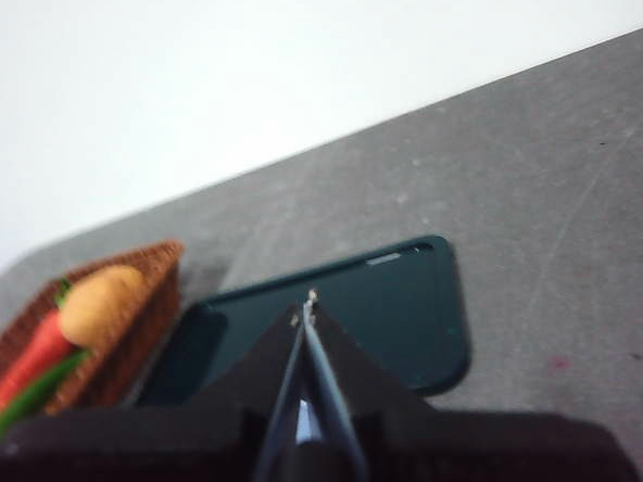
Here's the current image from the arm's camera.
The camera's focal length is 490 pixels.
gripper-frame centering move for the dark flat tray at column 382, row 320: right 6 cm, down 13 cm
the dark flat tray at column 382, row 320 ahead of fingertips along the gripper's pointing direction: 19 cm
